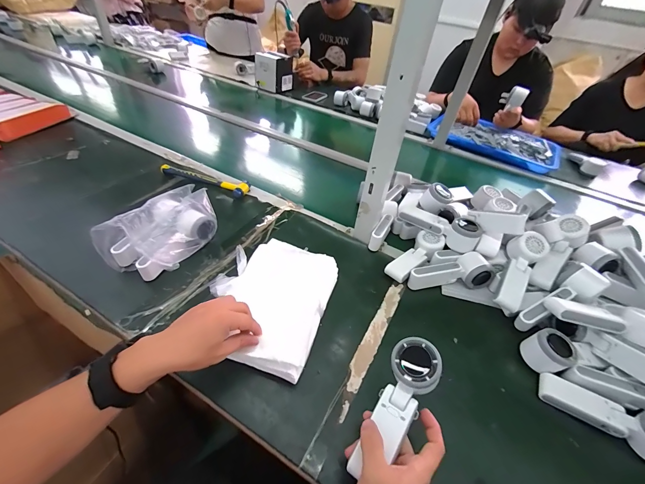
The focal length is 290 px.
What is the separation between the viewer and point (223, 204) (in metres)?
0.713

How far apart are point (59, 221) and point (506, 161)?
1349 millimetres

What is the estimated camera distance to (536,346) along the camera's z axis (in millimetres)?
468

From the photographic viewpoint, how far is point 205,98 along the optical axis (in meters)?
1.702

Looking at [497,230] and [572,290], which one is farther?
[497,230]

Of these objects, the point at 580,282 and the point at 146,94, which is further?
the point at 146,94

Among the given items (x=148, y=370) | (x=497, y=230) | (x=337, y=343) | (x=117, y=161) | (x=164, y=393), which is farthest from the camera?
(x=117, y=161)

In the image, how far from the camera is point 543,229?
56.0 cm

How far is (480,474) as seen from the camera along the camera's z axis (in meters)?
0.362

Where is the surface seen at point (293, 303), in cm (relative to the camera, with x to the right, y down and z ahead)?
(-4.8, 10.0, 48.0)

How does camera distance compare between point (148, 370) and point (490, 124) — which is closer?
point (148, 370)

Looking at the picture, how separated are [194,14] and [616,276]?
205.2cm

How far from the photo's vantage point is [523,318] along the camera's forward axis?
501 mm

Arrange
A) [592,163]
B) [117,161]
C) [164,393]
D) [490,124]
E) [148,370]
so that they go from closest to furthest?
[148,370], [164,393], [117,161], [592,163], [490,124]

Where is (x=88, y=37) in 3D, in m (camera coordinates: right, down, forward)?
(-1.342, -1.170, 1.677)

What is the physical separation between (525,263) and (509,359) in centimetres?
18.4

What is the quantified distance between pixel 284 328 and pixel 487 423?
316 millimetres

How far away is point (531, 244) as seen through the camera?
1.821 ft

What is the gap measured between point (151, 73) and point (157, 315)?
1432 mm

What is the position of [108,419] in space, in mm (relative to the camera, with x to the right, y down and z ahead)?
(-234, 194, 320)

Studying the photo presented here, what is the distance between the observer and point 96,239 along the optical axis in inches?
19.35

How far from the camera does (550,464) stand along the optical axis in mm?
382

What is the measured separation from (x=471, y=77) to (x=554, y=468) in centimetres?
103.4
